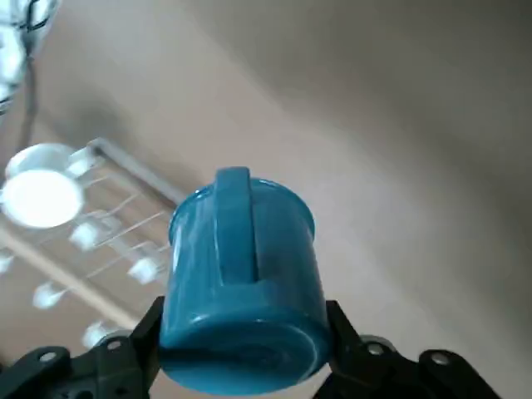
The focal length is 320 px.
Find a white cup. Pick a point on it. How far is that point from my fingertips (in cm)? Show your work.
Where the fingertips would meet: at (250, 308), depth ≈ 15.6 cm
White cup: at (41, 195), depth ≈ 31.7 cm
Ahead = object depth - fingertip depth = 31.7 - 15.6 = 16.1 cm
Right of the fingertips ≈ -21.5 cm
Down from the fingertips ≈ -5.9 cm
Distance = √(ahead² + right² + down²) = √(16.1² + (-21.5)² + (-5.9)²) = 27.5 cm
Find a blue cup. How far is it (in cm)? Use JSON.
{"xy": [244, 327], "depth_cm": 10.6}
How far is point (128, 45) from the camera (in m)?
0.423
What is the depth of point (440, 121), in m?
0.387
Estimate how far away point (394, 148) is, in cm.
40.4
